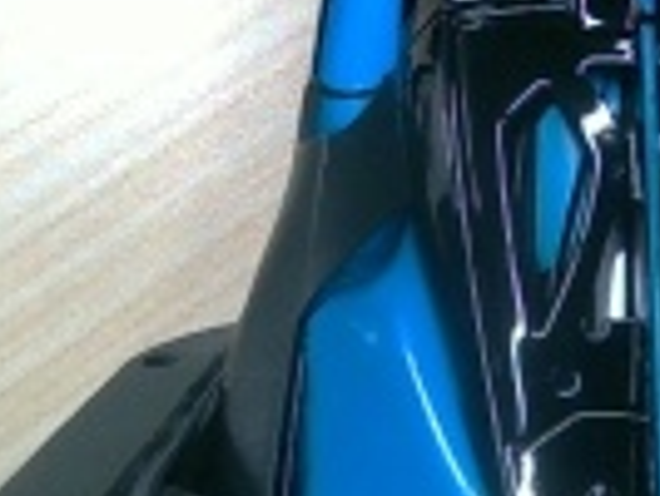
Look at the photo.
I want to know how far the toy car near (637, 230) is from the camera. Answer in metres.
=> about 0.072 metres
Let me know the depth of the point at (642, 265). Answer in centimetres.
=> about 7.1 centimetres
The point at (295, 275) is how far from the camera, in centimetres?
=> about 8.1 centimetres
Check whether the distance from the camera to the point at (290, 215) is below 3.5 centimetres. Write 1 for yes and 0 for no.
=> 0
